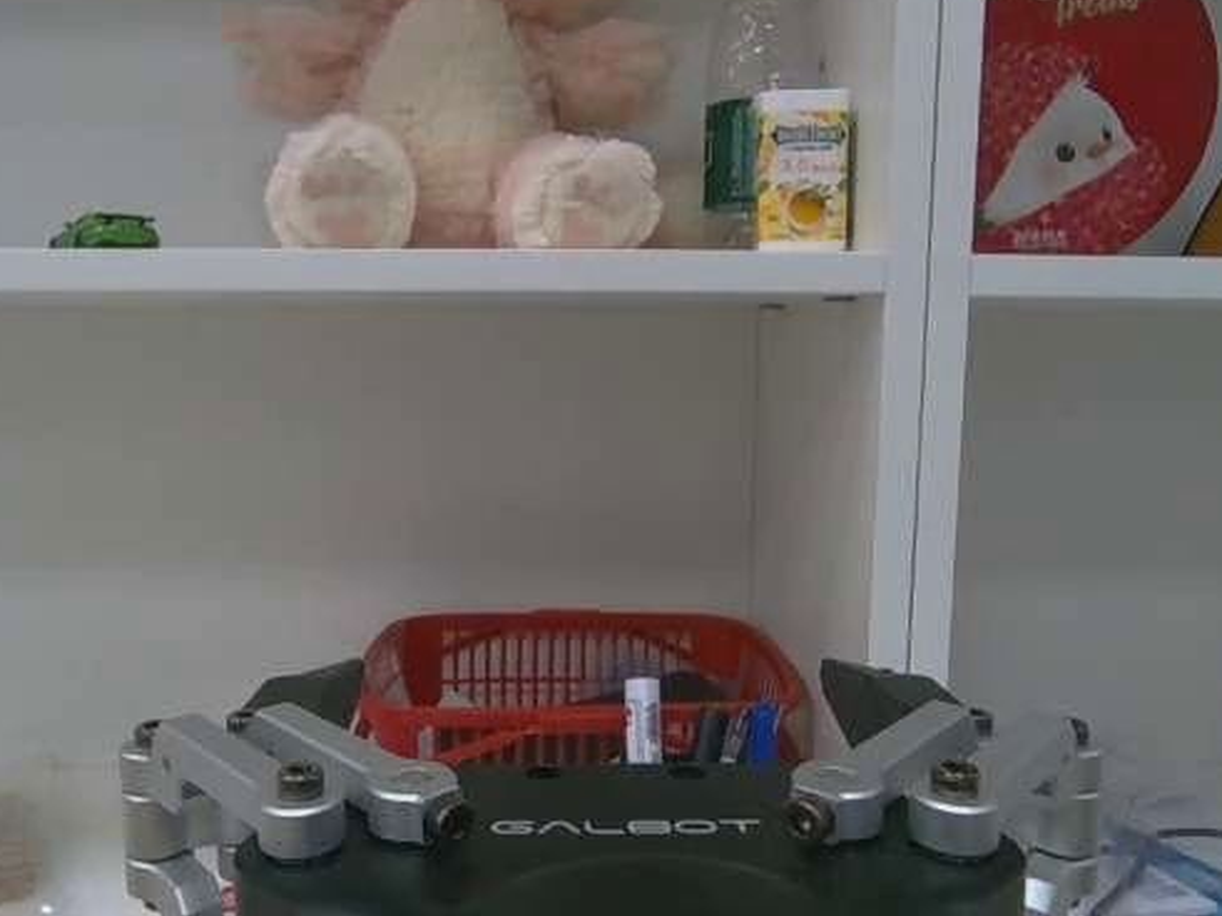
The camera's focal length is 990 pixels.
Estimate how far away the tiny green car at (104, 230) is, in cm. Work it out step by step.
Actual size ≈ 5.2 cm
Opposite edges: (58, 230), (158, 230)
Apparent size = 158 - 58 = 100 px
Depth = focal length * actual size / apparent size = 990 * 5.2 / 100 = 51.5 cm
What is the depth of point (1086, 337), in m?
0.679
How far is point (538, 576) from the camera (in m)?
0.693
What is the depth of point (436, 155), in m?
0.521
